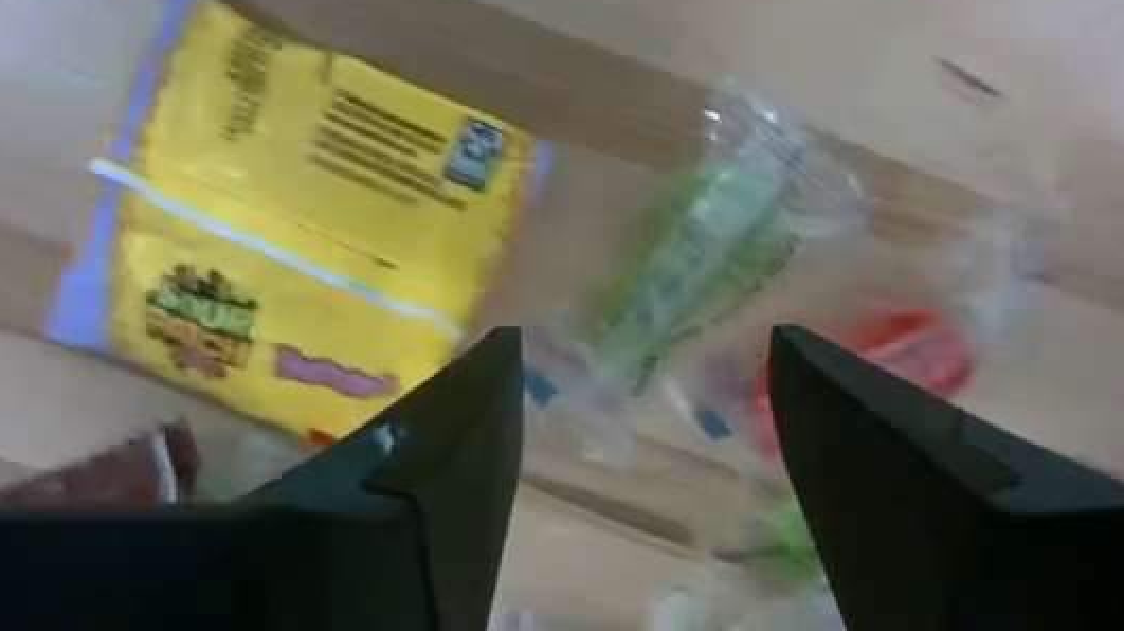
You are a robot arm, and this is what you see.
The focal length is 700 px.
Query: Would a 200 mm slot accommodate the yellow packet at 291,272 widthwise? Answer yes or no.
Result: yes
